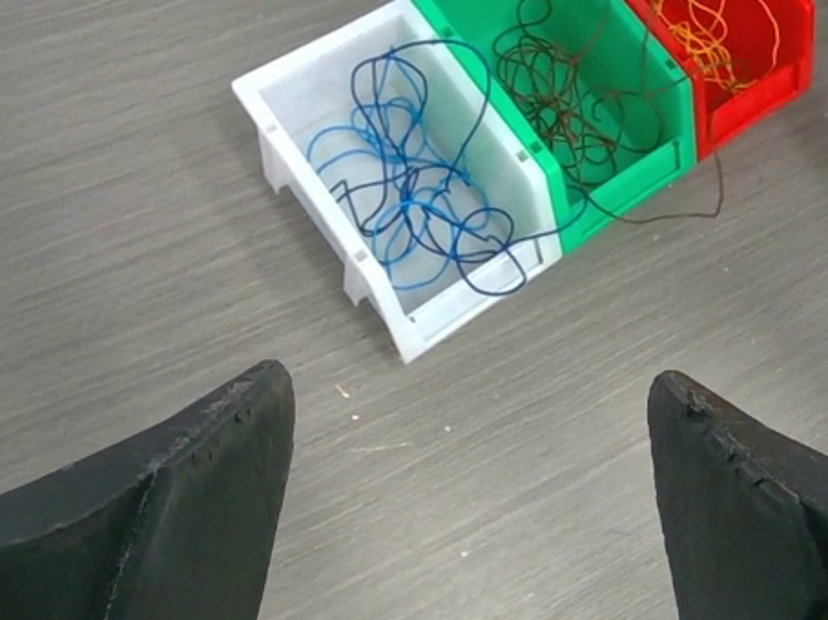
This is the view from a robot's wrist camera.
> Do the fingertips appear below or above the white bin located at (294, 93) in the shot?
In the shot, the fingertips are below the white bin located at (294, 93).
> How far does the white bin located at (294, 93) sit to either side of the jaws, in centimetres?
My estimate is 10.6 cm to the left.
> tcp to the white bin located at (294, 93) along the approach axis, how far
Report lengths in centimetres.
About 30.1 cm, forward only.
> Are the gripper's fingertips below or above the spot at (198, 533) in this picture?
In the picture, the gripper's fingertips are above the spot at (198, 533).
